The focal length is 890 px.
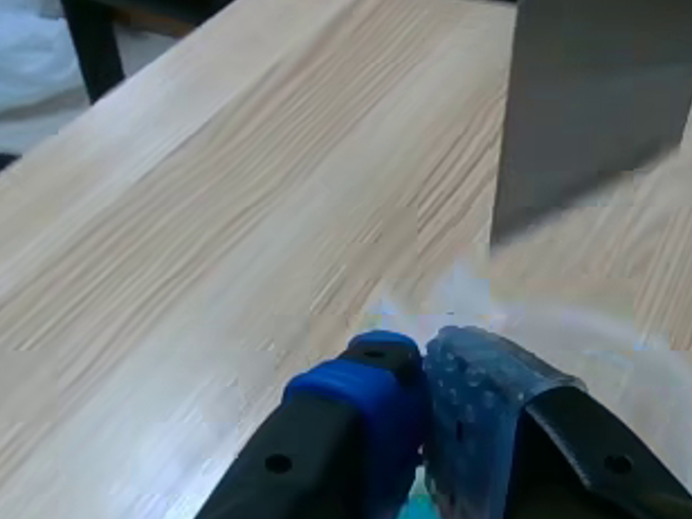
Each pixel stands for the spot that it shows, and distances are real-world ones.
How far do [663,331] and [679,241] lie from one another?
5.8 cm

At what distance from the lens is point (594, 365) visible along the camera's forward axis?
23.8 cm

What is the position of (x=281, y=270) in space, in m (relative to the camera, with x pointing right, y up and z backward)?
(-0.028, -0.006, -0.395)

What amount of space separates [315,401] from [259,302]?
0.920 ft

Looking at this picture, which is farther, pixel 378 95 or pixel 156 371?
pixel 378 95

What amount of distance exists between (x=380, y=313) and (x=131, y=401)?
10.7 centimetres

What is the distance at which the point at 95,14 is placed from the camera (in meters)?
1.315

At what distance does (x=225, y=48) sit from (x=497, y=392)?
484 millimetres

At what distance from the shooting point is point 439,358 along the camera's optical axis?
120 mm

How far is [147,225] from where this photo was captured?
1.400 feet

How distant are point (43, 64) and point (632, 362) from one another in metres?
1.884

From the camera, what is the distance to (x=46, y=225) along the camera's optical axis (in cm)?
43.3

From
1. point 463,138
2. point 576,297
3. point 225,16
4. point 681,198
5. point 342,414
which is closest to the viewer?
point 342,414

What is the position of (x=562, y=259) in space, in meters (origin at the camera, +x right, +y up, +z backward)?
(0.095, 0.000, -0.389)

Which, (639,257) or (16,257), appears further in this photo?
(16,257)

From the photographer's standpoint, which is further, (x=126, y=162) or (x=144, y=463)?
(x=126, y=162)

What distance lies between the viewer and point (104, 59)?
1.336 meters

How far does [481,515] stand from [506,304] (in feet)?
0.872

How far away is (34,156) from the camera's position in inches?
18.94

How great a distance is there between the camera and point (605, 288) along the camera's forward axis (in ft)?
1.219

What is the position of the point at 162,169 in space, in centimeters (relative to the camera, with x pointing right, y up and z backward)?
(-9.4, 4.6, -46.2)

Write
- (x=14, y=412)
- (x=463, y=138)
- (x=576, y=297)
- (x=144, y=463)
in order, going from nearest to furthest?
1. (x=144, y=463)
2. (x=14, y=412)
3. (x=576, y=297)
4. (x=463, y=138)

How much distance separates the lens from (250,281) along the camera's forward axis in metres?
0.391
